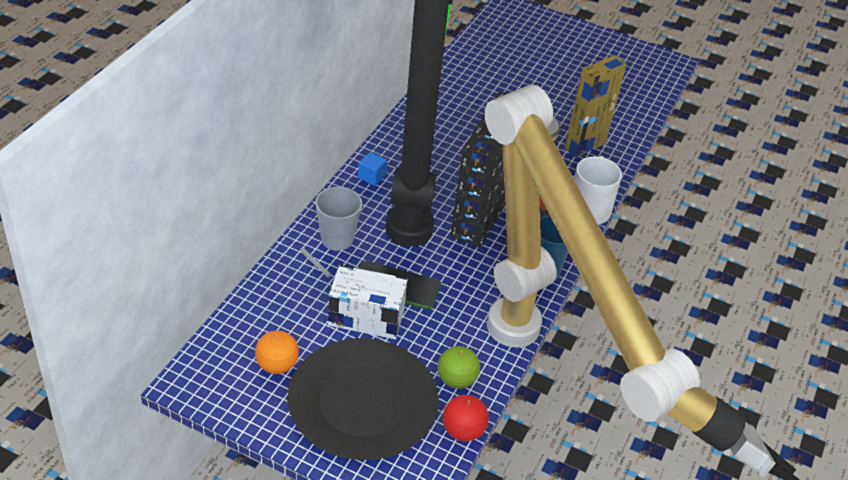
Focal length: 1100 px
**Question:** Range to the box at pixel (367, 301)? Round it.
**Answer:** Around 6 ft.

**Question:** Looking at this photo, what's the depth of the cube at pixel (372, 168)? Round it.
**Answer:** Around 7 ft.

